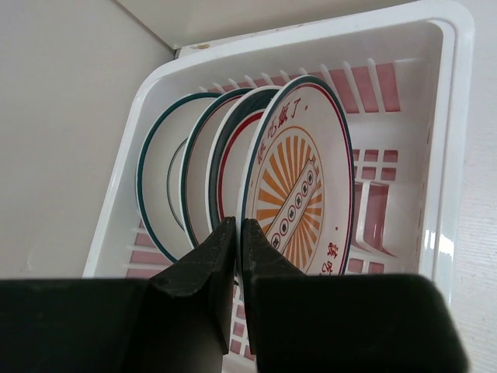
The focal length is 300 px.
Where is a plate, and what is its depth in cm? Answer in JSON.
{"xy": [159, 161], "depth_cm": 26.6}
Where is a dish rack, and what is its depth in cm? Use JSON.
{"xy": [396, 62], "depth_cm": 24.0}
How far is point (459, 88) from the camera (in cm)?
18.0
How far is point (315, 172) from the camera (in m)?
0.23
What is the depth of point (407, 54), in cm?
22.8
